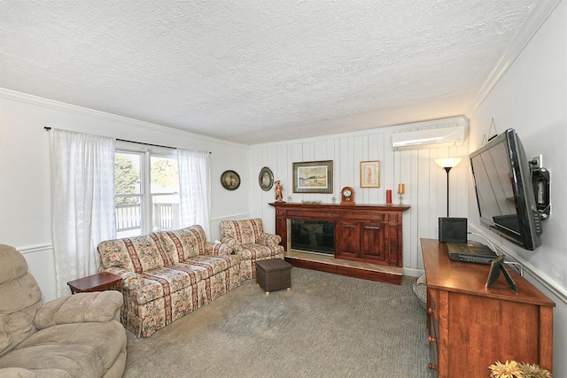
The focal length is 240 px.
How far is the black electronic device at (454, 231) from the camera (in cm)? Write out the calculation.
Opposite edges: (438, 230), (467, 230)
Actual span ≈ 29.6 cm
Span in the image = 467 - 438 = 29 px
Distance from the camera = focal length × actual span / span in the image = 240 × 29.6 / 29 = 245.0 cm
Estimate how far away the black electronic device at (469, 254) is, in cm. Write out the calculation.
Opposite edges: (447, 249), (498, 254)
Actual span ≈ 38.9 cm
Span in the image = √((498 - 447)² + (254 - 249)²) = 51 px
Distance from the camera = focal length × actual span / span in the image = 240 × 38.9 / 51 = 183.1 cm
